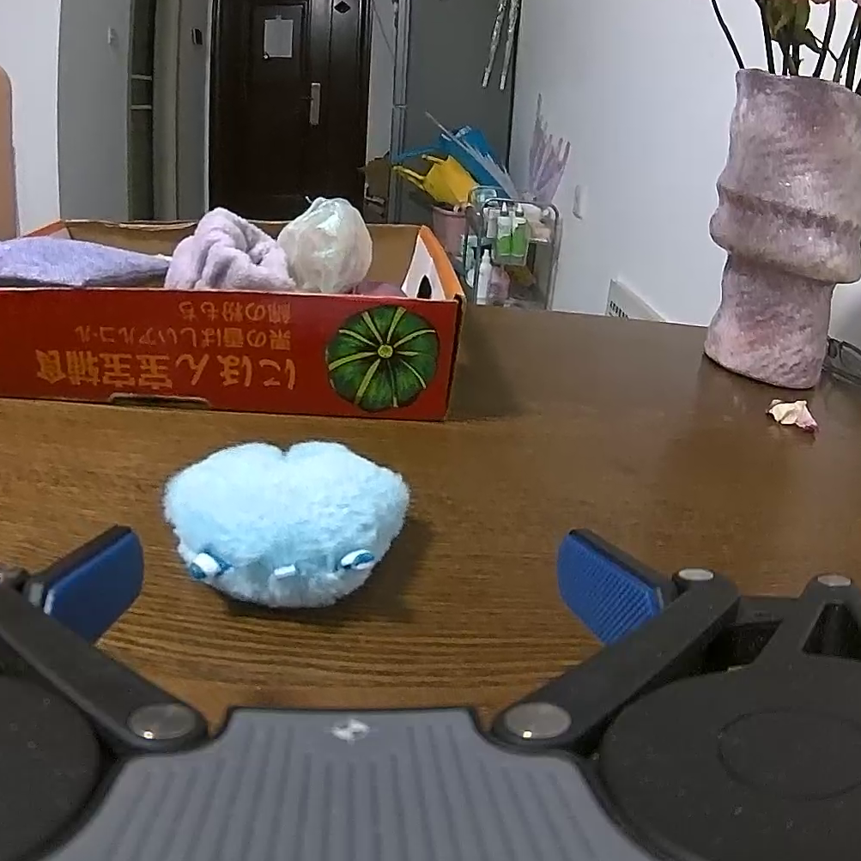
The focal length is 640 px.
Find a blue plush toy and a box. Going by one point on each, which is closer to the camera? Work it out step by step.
Blue plush toy: at (283, 516), depth ≈ 20.9 cm
Box: at (197, 355), depth ≈ 33.6 cm
Comparison: 20.9 < 33.6
Closer: blue plush toy
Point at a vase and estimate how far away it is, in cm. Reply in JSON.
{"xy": [790, 227], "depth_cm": 37.5}
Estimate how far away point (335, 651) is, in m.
0.20
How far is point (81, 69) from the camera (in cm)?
251.8
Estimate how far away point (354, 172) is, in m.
4.59
